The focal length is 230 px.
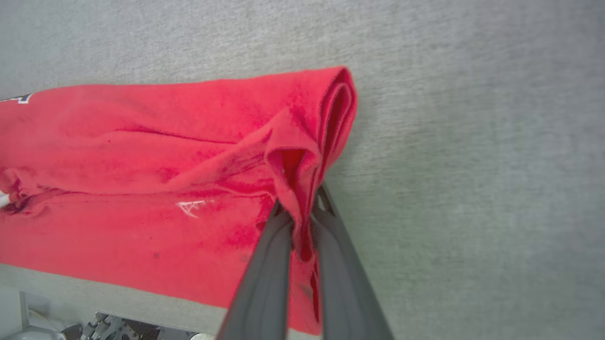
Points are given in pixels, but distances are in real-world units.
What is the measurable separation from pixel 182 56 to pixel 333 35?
0.299ft

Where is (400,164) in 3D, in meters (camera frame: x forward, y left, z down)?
(0.109, -0.047, -0.002)

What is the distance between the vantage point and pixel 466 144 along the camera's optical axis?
0.101 m

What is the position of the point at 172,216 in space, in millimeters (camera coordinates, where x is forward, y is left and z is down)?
(144, 81, 30)

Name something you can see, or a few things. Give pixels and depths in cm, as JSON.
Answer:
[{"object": "garment", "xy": [188, 156], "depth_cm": 13.1}]

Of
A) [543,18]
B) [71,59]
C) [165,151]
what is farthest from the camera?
[71,59]

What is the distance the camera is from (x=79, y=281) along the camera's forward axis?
185mm

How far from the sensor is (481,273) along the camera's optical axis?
104 millimetres

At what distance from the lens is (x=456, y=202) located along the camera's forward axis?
104 millimetres

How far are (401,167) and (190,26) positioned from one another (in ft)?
0.476

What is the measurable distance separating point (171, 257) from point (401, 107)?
0.532 feet

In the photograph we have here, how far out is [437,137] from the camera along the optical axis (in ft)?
0.341

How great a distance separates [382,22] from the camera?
108mm

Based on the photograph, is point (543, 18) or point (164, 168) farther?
point (164, 168)

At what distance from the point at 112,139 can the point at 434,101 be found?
0.606ft

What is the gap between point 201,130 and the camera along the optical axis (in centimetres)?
13.0

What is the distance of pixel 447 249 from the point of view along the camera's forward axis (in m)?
0.107

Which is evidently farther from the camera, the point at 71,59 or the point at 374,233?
the point at 71,59
